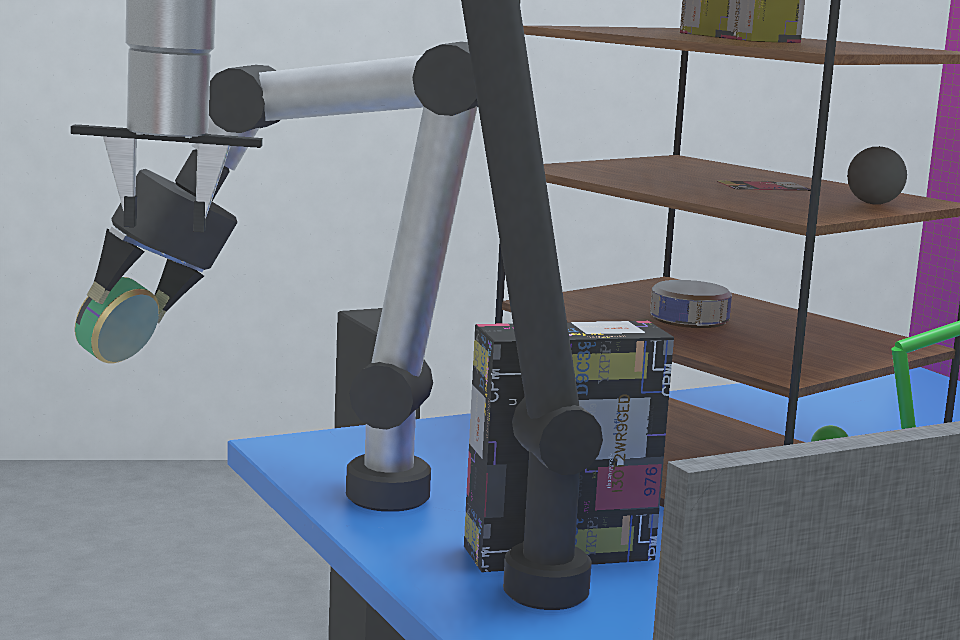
the card located at (764, 185) camera range ... 1.51 m.
the ball located at (877, 175)_width ... 0.06 m.
the box located at (623, 466) depth estimate ... 1.28 m.
true distance the card located at (764, 185) to the box located at (623, 466) ... 0.39 m.
